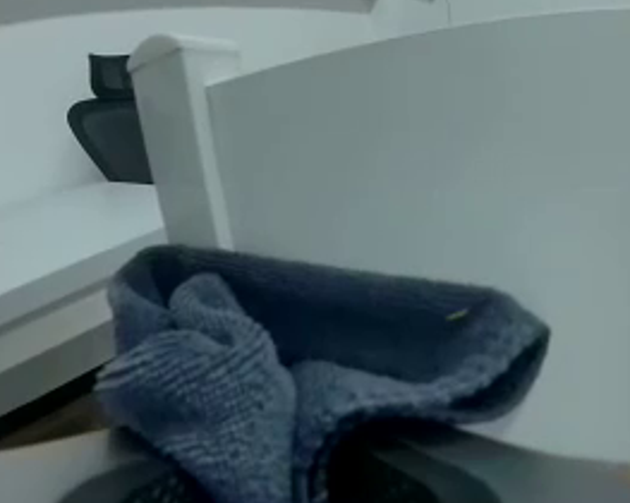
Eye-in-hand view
Camera-wise, the surface at (63,142) or the surface at (41,348), which is closer?
the surface at (41,348)
Taking depth into account, what's the distance between the surface at (183,422) and the surface at (202,82), in centimeters?
8.5 centimeters
Compute the norm of the vector from the surface at (63,142) to the surface at (120,41). Answer in centimeters.
41.1 centimeters
